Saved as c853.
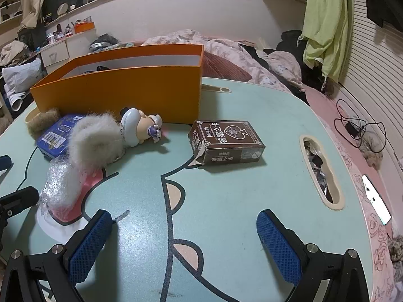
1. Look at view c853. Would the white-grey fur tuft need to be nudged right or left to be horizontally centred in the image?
right
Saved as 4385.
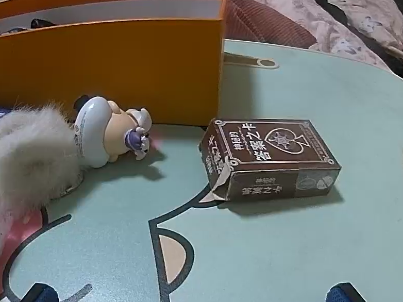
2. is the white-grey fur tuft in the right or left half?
left
